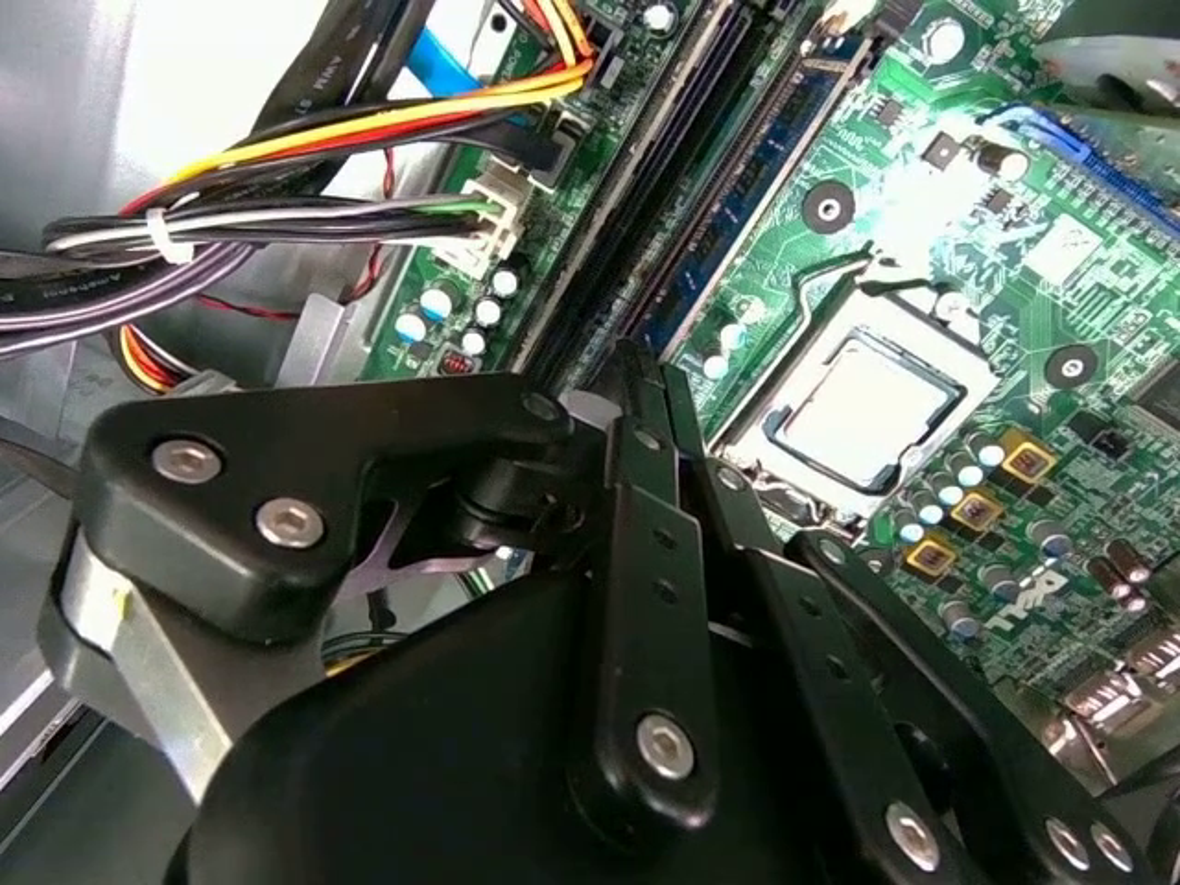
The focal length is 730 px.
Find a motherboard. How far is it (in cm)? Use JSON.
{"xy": [904, 275], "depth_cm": 17.4}
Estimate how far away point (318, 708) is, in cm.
6.1
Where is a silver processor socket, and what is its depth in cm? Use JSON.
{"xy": [887, 373], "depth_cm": 18.2}
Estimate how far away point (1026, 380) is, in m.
0.184
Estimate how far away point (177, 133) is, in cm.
19.1
